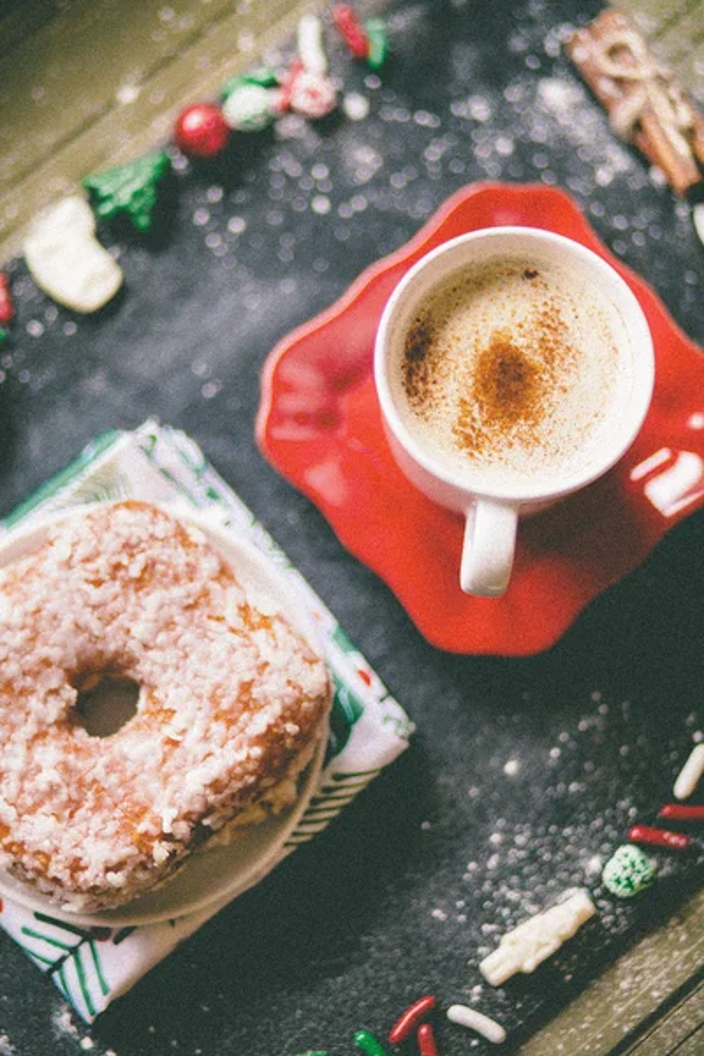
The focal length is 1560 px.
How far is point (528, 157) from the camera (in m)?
0.511
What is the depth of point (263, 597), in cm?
44.5
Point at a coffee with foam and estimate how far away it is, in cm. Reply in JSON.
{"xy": [513, 372], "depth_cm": 43.9}
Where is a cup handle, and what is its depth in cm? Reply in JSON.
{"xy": [488, 548], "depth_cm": 40.8}
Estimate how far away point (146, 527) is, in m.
0.437
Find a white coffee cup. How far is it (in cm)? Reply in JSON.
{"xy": [463, 484], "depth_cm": 41.9}
